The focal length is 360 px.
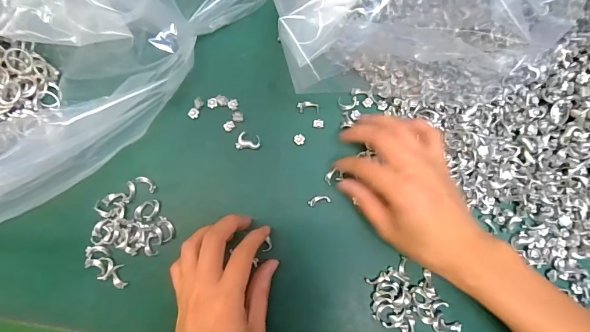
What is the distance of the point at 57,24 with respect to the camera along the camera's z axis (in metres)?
0.23

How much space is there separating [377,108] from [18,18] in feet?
0.91

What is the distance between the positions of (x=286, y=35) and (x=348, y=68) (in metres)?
0.15

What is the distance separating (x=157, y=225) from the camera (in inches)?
12.30

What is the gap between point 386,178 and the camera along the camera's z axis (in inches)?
10.59

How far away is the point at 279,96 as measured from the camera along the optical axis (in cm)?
34.0

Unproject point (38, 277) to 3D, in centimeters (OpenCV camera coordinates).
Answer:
(-21.5, 9.4, 30.3)

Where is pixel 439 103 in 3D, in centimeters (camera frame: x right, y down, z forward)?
(13.2, -5.8, 33.0)

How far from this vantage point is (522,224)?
0.33 metres

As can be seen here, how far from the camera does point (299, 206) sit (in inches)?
12.89

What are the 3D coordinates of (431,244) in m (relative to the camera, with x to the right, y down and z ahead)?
(0.098, 0.056, 0.259)

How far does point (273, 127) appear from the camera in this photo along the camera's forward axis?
1.096 ft

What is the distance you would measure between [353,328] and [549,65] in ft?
0.96

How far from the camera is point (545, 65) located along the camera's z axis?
0.33 m

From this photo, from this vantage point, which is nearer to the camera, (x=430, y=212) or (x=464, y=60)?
(x=430, y=212)

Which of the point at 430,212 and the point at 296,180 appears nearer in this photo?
the point at 430,212

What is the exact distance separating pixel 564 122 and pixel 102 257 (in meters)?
0.42

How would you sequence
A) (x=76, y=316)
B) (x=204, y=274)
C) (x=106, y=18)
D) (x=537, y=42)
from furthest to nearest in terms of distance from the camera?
(x=537, y=42), (x=76, y=316), (x=204, y=274), (x=106, y=18)

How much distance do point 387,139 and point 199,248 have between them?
16.4cm

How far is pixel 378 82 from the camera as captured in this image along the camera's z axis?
0.34 metres

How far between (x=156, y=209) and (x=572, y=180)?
0.37 meters

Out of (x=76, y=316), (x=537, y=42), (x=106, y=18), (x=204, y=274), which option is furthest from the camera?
(x=537, y=42)

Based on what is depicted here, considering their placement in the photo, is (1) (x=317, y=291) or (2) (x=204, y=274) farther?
(1) (x=317, y=291)
